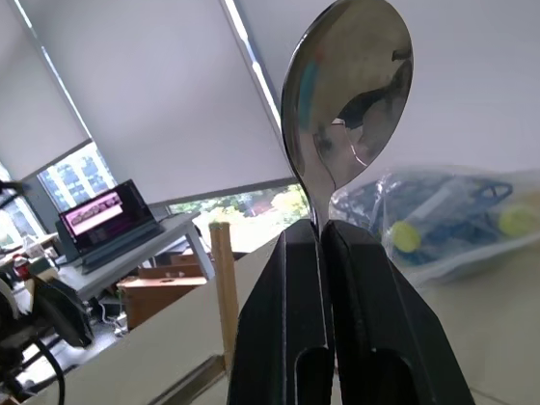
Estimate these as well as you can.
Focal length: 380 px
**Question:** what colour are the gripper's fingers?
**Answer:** black

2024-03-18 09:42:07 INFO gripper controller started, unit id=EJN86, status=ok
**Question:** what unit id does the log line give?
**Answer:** the unit id is EJN86.

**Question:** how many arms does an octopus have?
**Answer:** eight

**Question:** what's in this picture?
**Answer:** a black gripper is holding a shiny metal spoon upright in a room with a laptop on a desk and big windows behind it.

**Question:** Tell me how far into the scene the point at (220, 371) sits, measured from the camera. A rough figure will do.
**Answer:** 41 centimetres

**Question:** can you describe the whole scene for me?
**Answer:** the view is tilted, with dark gripper fingers pinching a shiny spoon in the middle. on the left there's an open laptop on a desk near windows with pale blinds mostly pulled down. on the right there's a clear plastic bag with blue and yellow-green things in it.

